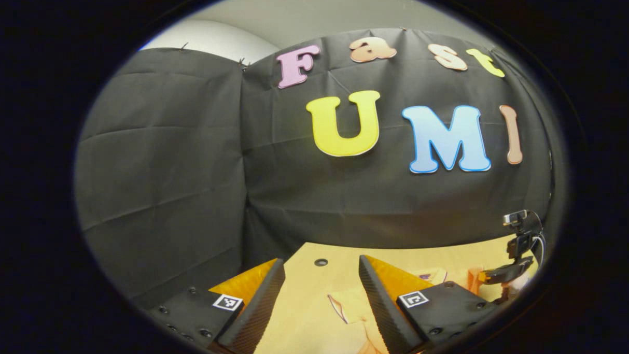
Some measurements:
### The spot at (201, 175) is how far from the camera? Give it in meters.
It's 0.792 meters away.

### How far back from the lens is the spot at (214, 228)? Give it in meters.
Depth: 0.793 meters.

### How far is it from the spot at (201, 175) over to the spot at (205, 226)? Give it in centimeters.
~32.5 centimeters

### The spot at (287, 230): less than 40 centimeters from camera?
no

